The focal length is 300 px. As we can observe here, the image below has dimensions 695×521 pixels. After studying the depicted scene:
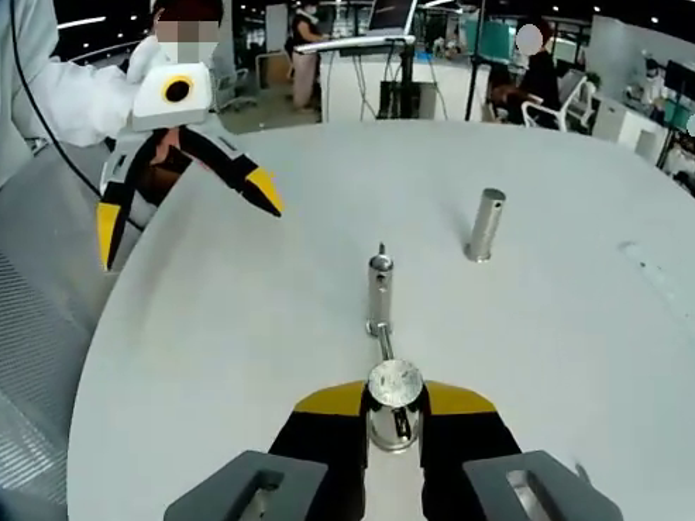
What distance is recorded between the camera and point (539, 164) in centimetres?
41.3

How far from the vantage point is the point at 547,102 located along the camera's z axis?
148.1 centimetres

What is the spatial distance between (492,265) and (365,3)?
16.617ft

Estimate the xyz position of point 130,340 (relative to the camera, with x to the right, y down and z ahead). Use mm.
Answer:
(-186, 68, 196)

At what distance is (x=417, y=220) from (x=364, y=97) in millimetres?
1860

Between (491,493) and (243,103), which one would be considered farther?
(243,103)

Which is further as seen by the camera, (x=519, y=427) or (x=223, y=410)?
(x=223, y=410)

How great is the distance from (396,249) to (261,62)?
501.8 centimetres

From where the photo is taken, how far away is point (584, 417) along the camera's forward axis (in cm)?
12.9

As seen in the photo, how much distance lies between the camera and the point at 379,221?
11.67 inches

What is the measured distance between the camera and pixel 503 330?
19.2 cm

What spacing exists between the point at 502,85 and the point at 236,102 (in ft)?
12.681

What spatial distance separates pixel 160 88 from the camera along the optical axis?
0.177 m

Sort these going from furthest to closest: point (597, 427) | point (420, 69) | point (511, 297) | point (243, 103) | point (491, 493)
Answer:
point (243, 103), point (420, 69), point (511, 297), point (597, 427), point (491, 493)

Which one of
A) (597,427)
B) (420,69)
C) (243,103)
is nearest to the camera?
(597,427)

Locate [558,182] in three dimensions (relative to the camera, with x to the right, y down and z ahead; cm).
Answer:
(32.6, -12.1, 36.6)

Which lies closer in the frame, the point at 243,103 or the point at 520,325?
the point at 520,325

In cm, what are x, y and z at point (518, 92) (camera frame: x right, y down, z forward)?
(116.1, -118.1, 158.2)

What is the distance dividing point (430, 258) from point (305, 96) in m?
3.590

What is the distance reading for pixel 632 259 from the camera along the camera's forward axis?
23.1cm

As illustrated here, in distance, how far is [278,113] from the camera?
3.264 meters

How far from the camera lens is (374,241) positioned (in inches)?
10.82

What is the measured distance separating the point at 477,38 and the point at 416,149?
4.947ft
